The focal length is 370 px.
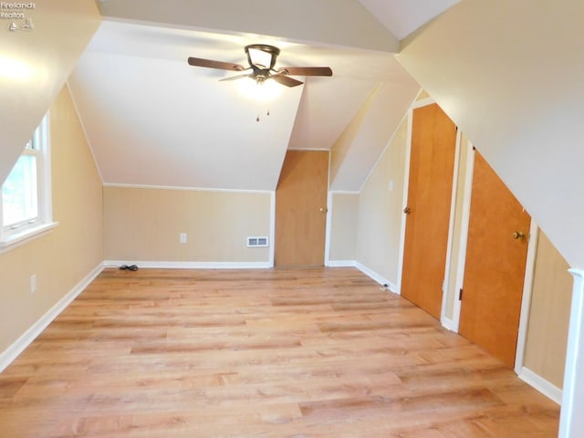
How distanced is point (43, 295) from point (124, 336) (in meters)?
0.72

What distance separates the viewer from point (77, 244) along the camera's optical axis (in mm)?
3566

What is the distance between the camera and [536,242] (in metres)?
2.29

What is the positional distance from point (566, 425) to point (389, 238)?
2.76m

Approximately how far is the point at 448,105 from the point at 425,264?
2101 millimetres

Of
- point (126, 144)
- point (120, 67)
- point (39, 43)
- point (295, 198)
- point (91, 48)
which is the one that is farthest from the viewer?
point (295, 198)

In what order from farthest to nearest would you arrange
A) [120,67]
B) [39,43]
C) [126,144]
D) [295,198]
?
[295,198], [126,144], [120,67], [39,43]

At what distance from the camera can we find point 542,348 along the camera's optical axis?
2256 millimetres

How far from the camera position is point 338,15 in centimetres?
185

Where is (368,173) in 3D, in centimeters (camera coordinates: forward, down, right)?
(468, -58, 97)

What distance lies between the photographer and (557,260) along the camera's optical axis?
2.15 meters

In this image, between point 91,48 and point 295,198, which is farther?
point 295,198

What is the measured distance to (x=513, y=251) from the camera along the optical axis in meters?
2.50

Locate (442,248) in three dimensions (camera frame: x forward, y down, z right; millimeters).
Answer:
(3264, 263, 1332)

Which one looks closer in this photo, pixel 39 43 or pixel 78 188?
pixel 39 43

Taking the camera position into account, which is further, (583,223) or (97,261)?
(97,261)

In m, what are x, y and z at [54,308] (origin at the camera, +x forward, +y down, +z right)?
(3.01, 0.74, -1.94)

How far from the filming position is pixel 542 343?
2.26 metres

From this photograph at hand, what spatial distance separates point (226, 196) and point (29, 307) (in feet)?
8.25

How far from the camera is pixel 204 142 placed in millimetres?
3988

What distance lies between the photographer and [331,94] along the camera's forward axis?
3717 millimetres

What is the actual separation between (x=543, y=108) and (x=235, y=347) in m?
2.29

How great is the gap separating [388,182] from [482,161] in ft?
5.00
